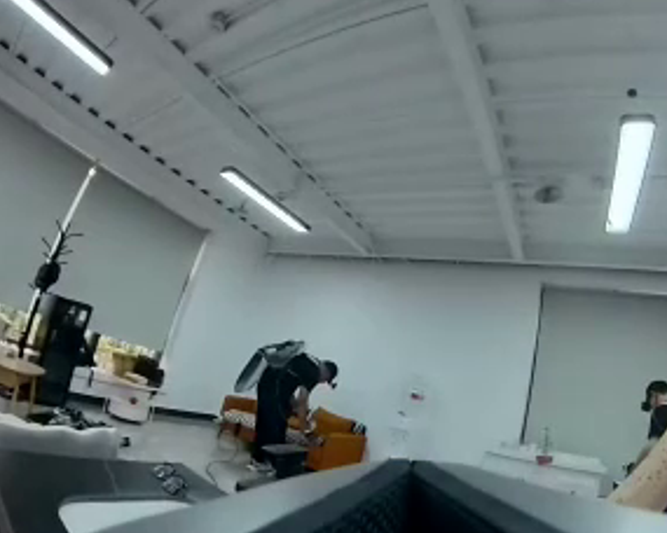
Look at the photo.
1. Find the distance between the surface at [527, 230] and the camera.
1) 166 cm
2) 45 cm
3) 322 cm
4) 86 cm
3
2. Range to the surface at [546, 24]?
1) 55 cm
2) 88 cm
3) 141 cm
3
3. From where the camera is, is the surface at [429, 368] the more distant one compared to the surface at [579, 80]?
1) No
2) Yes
2
